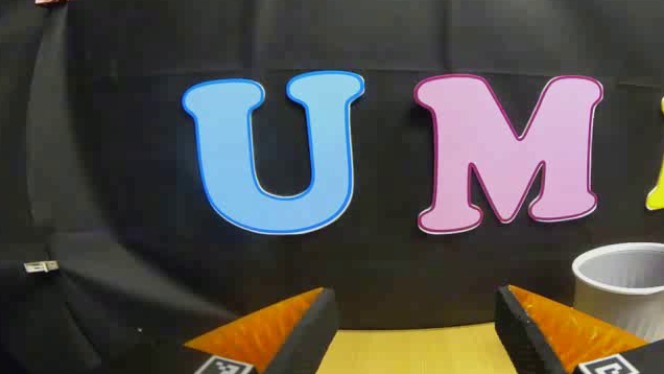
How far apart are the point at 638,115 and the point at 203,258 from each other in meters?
1.023

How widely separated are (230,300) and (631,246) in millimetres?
887

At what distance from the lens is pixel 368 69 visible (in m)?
0.557

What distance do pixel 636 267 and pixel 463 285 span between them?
37.3cm

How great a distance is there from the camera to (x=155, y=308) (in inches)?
30.61

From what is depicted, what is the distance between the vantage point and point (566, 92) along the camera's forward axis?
0.494 metres

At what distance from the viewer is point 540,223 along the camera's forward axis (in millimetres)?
573

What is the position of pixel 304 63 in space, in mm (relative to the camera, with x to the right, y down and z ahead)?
(-59, -251, 571)

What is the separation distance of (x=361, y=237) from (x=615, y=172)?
54.7 centimetres

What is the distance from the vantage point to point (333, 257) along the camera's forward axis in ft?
2.166

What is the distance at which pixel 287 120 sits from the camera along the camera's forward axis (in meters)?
0.604

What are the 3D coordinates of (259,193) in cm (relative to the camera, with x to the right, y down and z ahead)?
(-14.3, 1.8, 64.5)

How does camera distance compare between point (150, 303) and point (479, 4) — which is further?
point (150, 303)

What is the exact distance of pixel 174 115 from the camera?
639 millimetres

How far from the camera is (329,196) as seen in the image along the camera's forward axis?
62.4cm

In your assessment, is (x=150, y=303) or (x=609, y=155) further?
(x=150, y=303)

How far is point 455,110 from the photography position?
0.545m

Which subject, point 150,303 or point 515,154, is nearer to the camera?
point 515,154

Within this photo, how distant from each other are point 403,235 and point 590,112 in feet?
1.536

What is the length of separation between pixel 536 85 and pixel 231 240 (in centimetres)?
70.6

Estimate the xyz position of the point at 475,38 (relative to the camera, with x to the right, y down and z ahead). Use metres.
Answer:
(0.253, -0.306, 0.508)
